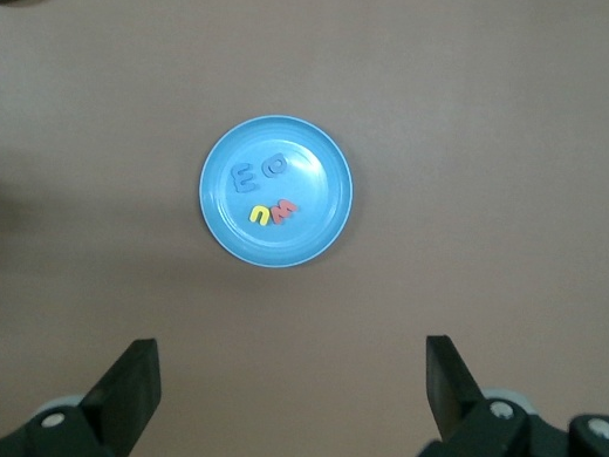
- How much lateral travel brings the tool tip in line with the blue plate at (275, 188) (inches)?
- 1.9 inches to the left
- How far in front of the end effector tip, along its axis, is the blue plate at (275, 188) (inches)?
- roughly 17.4 inches
